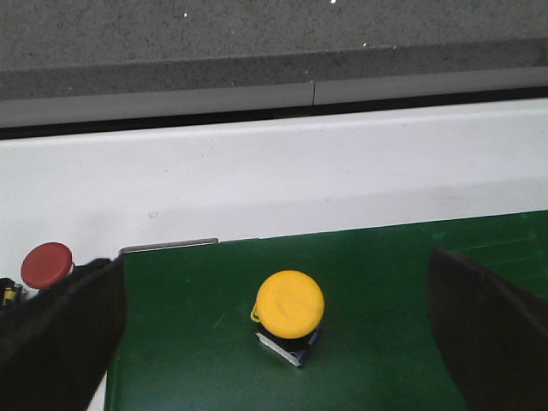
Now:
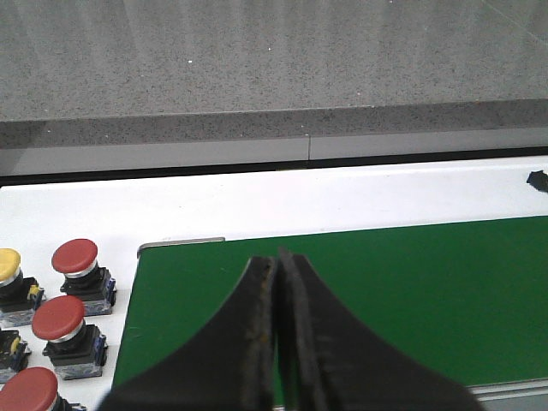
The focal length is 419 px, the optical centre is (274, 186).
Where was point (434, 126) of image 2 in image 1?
[466, 67]
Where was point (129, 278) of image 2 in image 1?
hidden
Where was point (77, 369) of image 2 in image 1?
hidden
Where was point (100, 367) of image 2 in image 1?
hidden
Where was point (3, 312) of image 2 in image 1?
out of view
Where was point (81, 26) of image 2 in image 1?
out of view
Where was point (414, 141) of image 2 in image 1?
[440, 82]
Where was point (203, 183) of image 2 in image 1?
[191, 137]
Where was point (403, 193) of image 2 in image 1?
[422, 150]
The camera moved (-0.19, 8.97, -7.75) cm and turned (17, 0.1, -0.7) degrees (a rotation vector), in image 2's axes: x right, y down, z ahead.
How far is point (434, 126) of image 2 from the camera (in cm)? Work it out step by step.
In image 1: (466, 67)
Lens distortion: small
With the camera's turn undone = (466, 67) rotated by (-17, -0.1, 0.7) degrees = (459, 197)
Shift in y = 197 - 126 = 71 px
Pixels from centre = 197 - 186 = 11 px
Depth = (focal length × move down - pixels from centre × move ahead) / shift = (419 × 8.97 - 11 × (-7.75)) / 71 = (3758.43 - (-85.25)) / 71 = 3843.68 / 71 = 54.1 cm
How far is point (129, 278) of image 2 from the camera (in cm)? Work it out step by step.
In image 1: hidden, so can't triangulate
Estimated depth ≈ 43.8 cm
